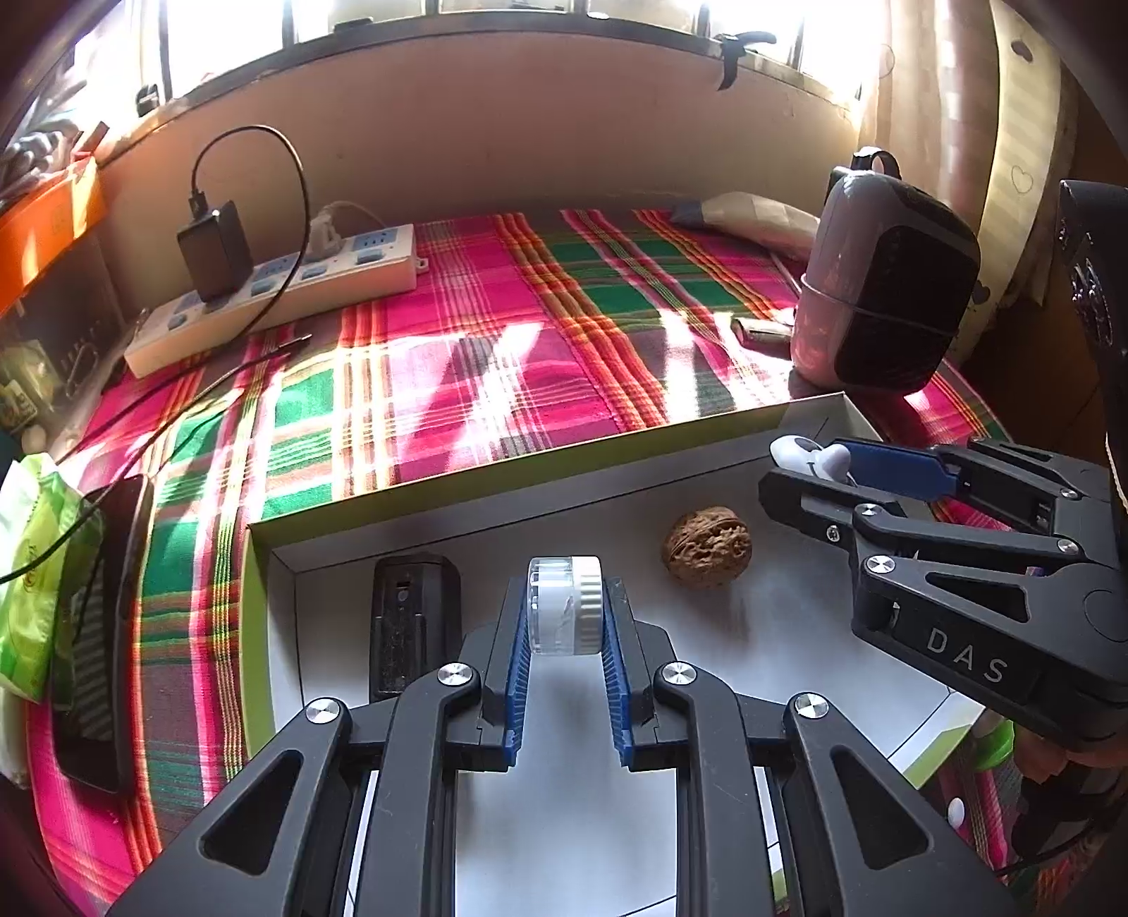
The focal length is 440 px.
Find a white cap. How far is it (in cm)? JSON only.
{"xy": [566, 605], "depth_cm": 10.1}
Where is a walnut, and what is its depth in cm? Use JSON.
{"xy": [707, 545], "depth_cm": 13.0}
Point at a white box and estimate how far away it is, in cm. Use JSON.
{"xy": [713, 452], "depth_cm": 16.1}
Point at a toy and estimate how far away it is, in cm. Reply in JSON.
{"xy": [811, 456], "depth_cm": 13.6}
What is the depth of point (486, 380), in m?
0.204
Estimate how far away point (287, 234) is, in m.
0.314
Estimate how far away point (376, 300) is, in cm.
25.1
